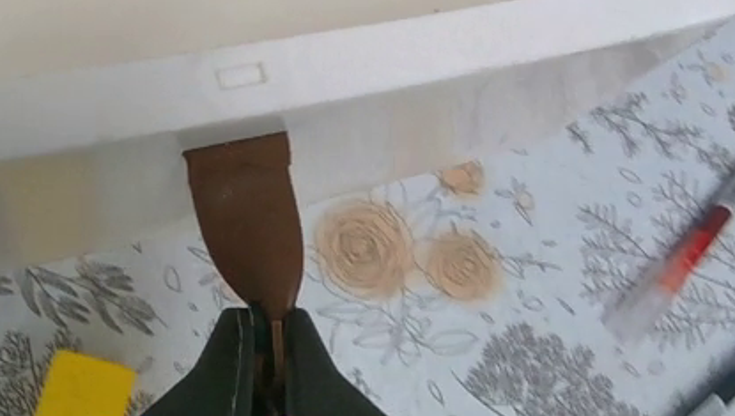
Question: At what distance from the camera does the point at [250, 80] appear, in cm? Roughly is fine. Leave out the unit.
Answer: 13

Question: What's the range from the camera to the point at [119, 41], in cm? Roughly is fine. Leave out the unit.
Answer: 21

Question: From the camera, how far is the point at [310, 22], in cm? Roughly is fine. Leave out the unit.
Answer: 22

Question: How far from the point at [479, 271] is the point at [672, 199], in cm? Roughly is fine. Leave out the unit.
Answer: 11

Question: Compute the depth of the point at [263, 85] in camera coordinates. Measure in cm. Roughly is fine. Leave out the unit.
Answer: 13

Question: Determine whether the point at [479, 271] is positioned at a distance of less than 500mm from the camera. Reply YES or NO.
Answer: YES

